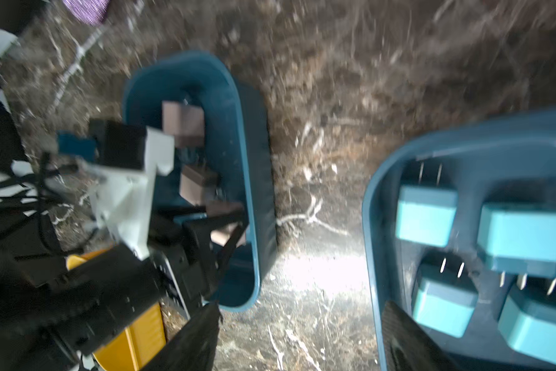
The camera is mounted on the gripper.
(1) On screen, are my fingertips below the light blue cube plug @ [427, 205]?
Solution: Yes.
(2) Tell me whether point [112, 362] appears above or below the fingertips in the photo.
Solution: In the photo, point [112, 362] is below the fingertips.
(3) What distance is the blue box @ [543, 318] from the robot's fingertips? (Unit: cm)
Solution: I'd put it at 19.9 cm.
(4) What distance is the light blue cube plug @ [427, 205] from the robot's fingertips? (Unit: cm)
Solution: I'd put it at 13.6 cm.
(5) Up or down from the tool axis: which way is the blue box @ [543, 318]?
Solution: You'd move down.
